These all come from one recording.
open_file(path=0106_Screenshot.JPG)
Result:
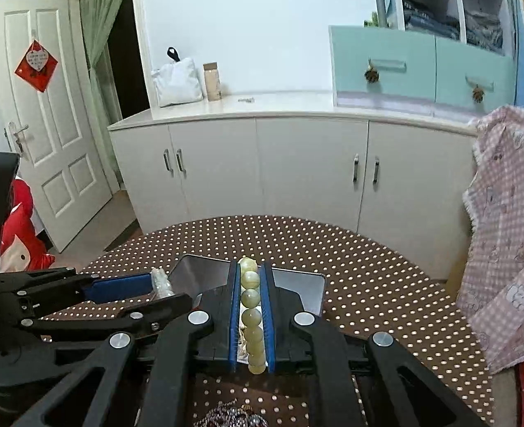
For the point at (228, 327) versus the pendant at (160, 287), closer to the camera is the point at (228, 327).
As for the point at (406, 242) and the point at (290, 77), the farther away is the point at (290, 77).
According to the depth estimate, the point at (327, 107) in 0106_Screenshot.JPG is 0.787 m from the camera.
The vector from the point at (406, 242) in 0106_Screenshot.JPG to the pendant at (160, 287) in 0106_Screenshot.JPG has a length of 0.950 m.
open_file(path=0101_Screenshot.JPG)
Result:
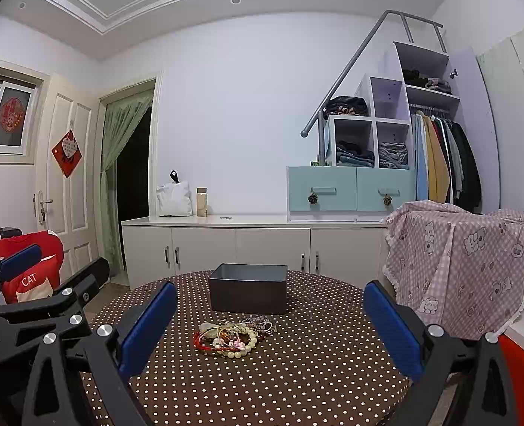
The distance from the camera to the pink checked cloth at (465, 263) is 0.562 m.
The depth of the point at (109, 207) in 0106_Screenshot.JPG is 1.912 m.
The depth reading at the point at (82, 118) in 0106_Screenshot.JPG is 1.622 m.
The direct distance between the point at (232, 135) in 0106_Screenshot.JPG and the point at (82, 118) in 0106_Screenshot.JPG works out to 1.628 m.
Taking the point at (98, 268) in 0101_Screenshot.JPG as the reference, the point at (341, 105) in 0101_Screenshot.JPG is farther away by 1.039 m.
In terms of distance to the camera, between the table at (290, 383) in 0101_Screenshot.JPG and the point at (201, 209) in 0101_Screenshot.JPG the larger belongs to the point at (201, 209) in 0101_Screenshot.JPG.
